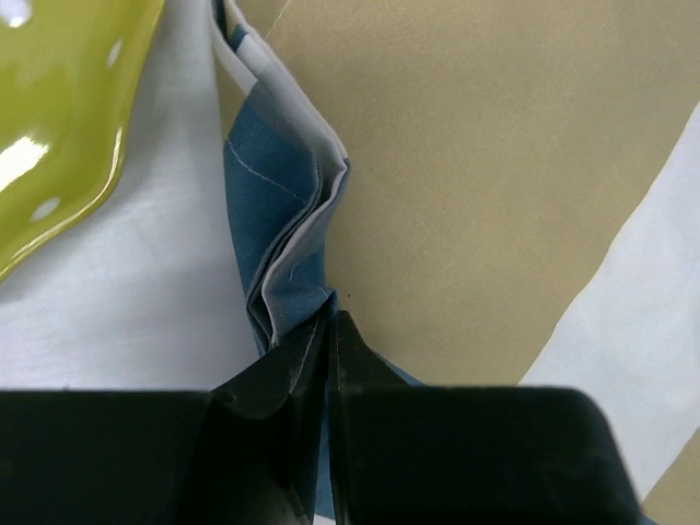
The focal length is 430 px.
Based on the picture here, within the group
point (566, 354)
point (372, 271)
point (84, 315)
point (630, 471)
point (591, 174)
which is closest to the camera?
point (84, 315)

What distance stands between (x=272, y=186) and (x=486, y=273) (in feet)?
0.297

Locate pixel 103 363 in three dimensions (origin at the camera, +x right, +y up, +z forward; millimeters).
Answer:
(-75, -29, 131)

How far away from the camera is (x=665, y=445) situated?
0.239 metres

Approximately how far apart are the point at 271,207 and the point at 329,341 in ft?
0.148

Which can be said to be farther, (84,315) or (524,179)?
(524,179)

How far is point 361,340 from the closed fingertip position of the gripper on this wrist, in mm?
40

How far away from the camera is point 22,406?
0.109 ft

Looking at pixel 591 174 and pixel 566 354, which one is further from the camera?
pixel 566 354

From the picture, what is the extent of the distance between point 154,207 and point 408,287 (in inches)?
3.51

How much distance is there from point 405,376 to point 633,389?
13.6 cm

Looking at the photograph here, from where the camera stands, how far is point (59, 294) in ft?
0.402

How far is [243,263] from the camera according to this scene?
0.134m

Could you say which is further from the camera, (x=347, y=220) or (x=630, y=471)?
(x=630, y=471)

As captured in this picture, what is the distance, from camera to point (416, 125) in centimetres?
14.3

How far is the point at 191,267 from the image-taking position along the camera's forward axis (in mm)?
133

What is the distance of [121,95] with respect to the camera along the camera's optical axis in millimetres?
101

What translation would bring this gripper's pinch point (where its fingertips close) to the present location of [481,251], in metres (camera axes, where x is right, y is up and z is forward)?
(0.058, 0.024, 0.015)

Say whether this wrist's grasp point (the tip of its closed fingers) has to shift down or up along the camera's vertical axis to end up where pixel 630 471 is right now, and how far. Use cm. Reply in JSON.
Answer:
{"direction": "down", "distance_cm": 9.4}

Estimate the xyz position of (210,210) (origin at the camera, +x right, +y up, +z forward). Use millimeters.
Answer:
(-41, 18, 130)

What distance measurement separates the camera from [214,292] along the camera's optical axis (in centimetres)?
13.7

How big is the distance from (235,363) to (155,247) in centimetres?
4.6

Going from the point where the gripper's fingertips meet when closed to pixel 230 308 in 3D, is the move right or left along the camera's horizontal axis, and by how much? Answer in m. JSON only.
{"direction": "left", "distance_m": 0.032}

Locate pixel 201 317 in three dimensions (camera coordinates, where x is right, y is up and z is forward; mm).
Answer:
(-46, -15, 138)

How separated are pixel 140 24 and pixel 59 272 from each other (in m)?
0.071

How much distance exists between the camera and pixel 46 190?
106 mm

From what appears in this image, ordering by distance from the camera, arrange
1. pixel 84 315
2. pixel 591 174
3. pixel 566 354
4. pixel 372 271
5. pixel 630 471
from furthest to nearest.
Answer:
pixel 630 471
pixel 566 354
pixel 591 174
pixel 372 271
pixel 84 315
